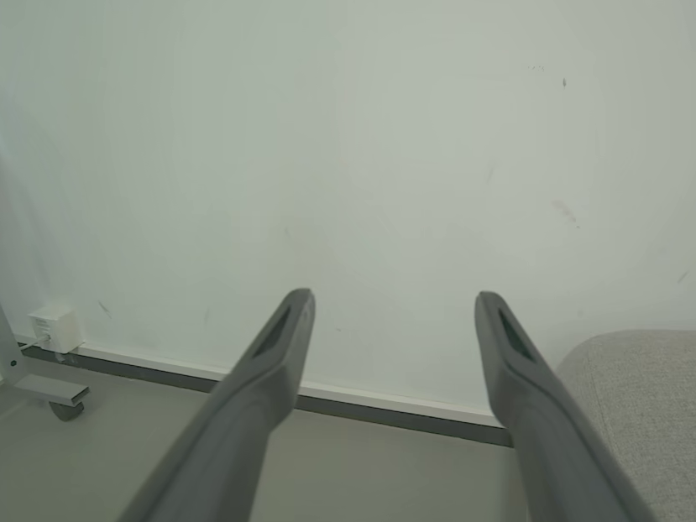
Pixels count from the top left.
Query: For this image, determine the depth of the surface at column 509, row 385.
(A) 79 millimetres (B) 43 millimetres
Result: A
Query: Depth reading at the surface at column 7, row 513?
(A) 2234 millimetres (B) 1507 millimetres (C) 686 millimetres (D) 1017 millimetres
Result: C
Query: How much distance separates the camera from the surface at column 337, row 350?
(A) 114 millimetres (B) 214 millimetres (C) 403 millimetres (D) 758 millimetres
Result: D
